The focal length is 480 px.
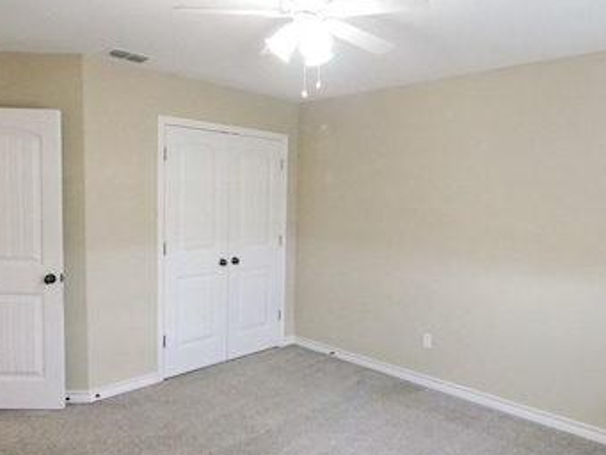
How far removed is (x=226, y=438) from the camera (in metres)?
3.01

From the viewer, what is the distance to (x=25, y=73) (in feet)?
11.2

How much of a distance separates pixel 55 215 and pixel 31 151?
452 mm

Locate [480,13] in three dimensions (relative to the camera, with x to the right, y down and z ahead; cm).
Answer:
(91, -109, 240)

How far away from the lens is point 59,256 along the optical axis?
340cm

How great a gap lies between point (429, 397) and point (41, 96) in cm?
354

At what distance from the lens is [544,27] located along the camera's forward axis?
2.55 m

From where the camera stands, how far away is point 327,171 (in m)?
4.58

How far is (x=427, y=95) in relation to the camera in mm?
3774

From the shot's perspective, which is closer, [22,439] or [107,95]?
[22,439]

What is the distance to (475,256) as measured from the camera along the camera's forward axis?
3.52 meters

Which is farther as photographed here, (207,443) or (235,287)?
(235,287)

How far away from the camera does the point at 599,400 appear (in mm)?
2927

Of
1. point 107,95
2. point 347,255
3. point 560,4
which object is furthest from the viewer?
point 347,255

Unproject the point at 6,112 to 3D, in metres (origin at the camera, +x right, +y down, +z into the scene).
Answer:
(-1.95, -0.76, 3.30)

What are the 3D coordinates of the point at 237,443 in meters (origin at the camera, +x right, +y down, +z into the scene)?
(-0.39, 1.32, 2.94)

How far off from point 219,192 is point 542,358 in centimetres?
286

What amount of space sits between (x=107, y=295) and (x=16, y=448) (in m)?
1.11

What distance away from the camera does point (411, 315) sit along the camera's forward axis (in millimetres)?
3952

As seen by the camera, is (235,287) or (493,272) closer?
(493,272)

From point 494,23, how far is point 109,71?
261 cm

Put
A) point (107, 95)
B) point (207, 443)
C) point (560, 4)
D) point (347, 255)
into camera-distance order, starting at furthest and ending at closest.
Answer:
point (347, 255)
point (107, 95)
point (207, 443)
point (560, 4)

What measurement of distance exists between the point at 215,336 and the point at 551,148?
122 inches
